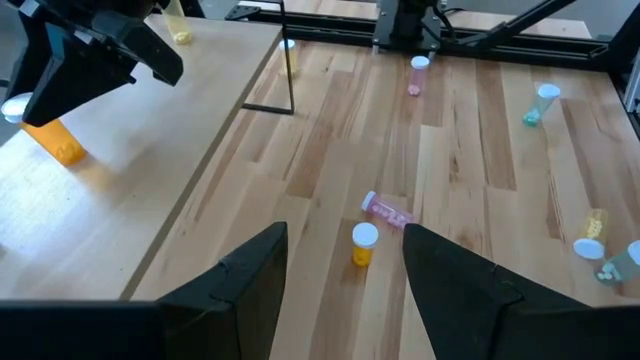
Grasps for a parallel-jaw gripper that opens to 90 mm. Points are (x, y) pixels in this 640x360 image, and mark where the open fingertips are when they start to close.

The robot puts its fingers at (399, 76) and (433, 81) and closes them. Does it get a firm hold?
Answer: Yes

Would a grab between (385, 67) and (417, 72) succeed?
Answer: No

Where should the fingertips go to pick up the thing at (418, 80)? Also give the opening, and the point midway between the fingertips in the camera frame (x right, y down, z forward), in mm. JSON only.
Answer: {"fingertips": [[404, 71], [431, 76]], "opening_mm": 46, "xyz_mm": [163, -186, 550]}

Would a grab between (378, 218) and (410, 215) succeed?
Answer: No

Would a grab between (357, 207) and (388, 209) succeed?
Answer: No

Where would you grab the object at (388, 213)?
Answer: [[366, 230], [379, 188]]

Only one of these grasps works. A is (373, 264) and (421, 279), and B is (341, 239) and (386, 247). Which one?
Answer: B

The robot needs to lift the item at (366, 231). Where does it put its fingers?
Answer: [[342, 242], [384, 250]]

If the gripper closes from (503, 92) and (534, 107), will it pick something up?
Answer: No

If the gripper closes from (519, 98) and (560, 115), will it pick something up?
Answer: Yes

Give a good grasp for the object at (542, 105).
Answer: [[524, 100], [555, 112]]

